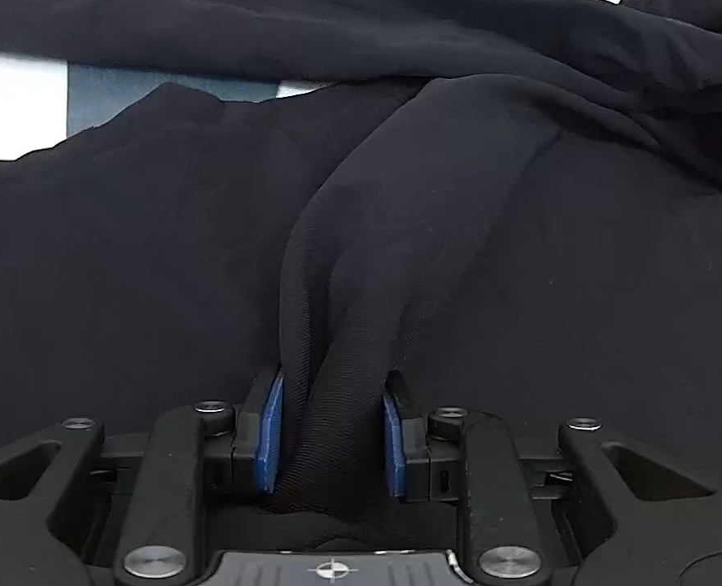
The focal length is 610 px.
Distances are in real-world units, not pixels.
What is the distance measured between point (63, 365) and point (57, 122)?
119 mm

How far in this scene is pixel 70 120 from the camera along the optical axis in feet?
0.71

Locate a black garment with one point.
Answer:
(614, 273)

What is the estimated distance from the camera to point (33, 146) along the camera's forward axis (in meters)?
0.21

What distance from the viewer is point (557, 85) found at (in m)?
0.25

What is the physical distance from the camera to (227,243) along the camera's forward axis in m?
0.18

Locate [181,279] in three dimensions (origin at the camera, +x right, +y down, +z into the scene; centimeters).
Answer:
(-5.2, -0.3, 17.1)

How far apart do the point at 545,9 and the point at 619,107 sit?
5.7 centimetres

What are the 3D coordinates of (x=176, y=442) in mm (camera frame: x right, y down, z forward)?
(-29, 24, 90)

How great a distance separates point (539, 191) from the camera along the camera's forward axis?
8.89 inches

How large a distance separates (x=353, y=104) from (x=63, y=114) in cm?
12.2

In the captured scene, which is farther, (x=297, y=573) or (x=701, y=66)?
(x=701, y=66)

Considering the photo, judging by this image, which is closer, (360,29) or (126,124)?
(126,124)

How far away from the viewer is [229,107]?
8.90 inches

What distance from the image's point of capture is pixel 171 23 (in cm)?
23.2

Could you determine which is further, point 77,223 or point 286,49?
point 286,49

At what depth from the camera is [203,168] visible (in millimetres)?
198

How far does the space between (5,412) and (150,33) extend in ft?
0.56
